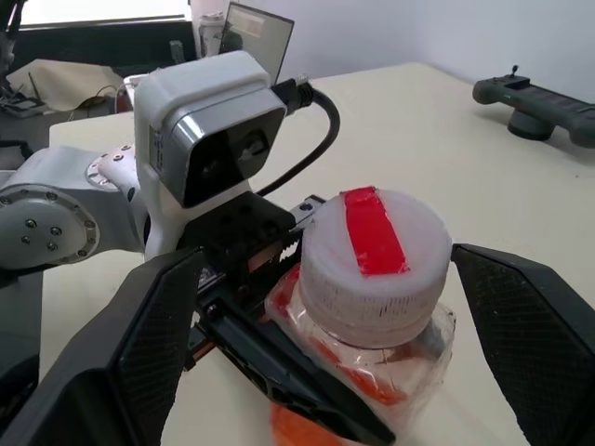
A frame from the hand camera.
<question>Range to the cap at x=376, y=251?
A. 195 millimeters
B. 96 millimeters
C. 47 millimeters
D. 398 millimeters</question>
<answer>B.</answer>
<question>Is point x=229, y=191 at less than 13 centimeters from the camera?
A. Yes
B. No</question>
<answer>B.</answer>
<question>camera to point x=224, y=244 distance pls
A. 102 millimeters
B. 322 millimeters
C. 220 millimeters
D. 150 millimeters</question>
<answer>D.</answer>
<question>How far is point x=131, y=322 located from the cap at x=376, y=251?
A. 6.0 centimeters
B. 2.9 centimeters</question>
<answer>A.</answer>
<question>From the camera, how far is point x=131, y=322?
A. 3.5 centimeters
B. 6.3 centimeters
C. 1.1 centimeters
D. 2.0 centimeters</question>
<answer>B.</answer>
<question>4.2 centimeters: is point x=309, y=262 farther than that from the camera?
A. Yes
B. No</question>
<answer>A.</answer>
